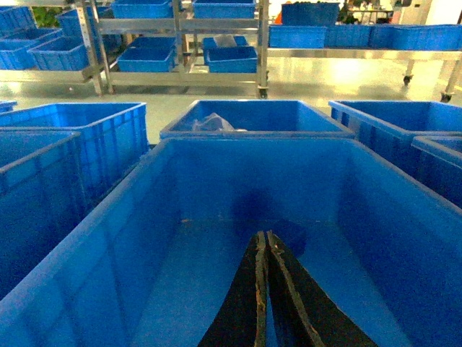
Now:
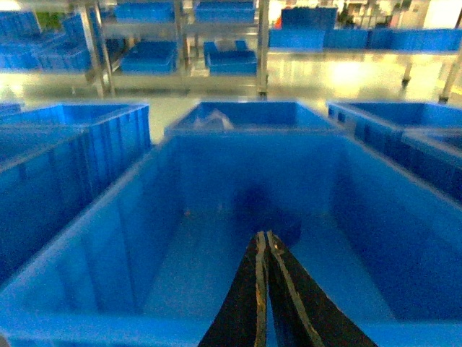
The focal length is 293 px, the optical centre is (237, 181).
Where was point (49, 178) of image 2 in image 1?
[35, 186]
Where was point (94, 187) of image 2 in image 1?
[87, 194]
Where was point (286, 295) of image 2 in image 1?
on the gripper
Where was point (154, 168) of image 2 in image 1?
[148, 177]
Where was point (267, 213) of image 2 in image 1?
[269, 221]
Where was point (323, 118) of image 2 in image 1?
[327, 120]
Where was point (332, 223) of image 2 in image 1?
[338, 232]
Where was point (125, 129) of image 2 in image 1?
[121, 130]
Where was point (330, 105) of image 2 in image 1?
[333, 104]
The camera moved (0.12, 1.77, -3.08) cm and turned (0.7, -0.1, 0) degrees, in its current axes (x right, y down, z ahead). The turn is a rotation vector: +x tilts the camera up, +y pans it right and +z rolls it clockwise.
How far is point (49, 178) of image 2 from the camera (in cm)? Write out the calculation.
In image 1: (35, 186)
Lens distortion: small
Without the rotation = (35, 186) rotated by (-0.7, 0.1, 0) degrees = (36, 190)
Disparity in x = 36 - 49 = -13 px
Pixels from centre = 36 - 237 = -201 px
Depth = (focal length * move right - pixels from centre * move ahead) / disparity = (293 * 0.12 - (-201) * (-3.08)) / (-13) = (35.16 - 619.08) / (-13) = -583.92 / (-13) = 44.9 cm
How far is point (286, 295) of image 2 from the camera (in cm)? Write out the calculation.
In image 1: it moves with the camera, so can't triangulate
Depth by eye: about 7.4 cm
